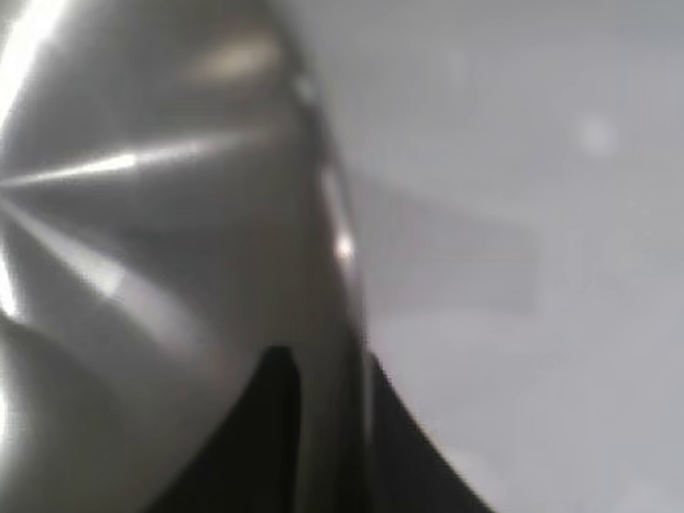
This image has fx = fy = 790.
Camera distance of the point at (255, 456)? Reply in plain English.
It's 9.0 cm away.

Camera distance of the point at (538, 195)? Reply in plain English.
It's 21.1 cm away.

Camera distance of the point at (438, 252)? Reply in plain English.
It's 22.1 cm away.

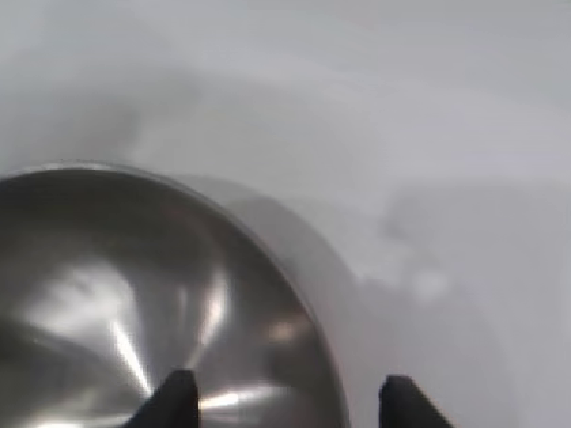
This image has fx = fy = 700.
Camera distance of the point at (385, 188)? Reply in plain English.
It's 37.1 cm away.

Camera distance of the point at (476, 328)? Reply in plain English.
It's 34.6 cm away.

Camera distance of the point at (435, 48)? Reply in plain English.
It's 37.8 cm away.

